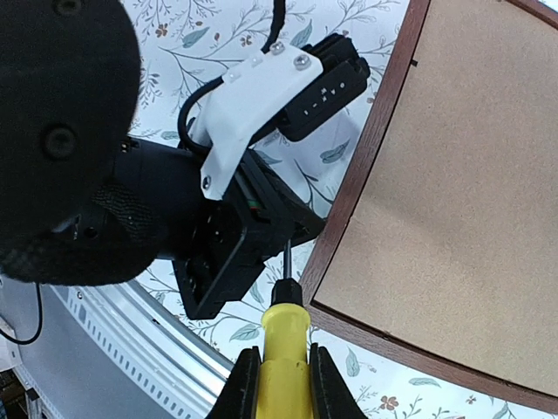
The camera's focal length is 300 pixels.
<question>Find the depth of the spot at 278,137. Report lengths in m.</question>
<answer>The depth is 0.236 m.</answer>
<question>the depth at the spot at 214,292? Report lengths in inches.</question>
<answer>That's 4.9 in.</answer>
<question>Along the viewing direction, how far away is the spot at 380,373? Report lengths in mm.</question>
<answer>Its depth is about 221 mm.</answer>
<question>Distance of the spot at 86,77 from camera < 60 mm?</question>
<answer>Yes</answer>
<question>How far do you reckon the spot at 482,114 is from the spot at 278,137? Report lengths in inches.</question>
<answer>Somewhere around 6.5 in.</answer>
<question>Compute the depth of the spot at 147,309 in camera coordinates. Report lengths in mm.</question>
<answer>The spot at 147,309 sits about 287 mm away.</answer>
